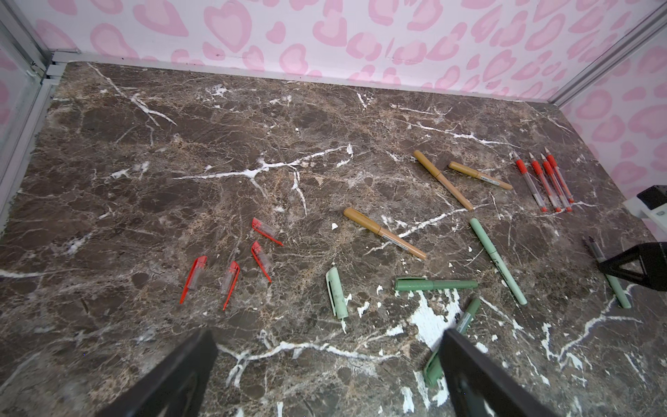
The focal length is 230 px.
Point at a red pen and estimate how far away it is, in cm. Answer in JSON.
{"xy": [550, 157], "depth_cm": 53.4}
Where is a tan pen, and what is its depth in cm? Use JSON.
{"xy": [353, 214], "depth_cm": 34.6}
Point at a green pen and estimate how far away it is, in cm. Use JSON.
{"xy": [492, 251], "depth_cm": 37.9}
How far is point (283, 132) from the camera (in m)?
0.393
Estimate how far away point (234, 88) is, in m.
0.409
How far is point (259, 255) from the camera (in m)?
0.293
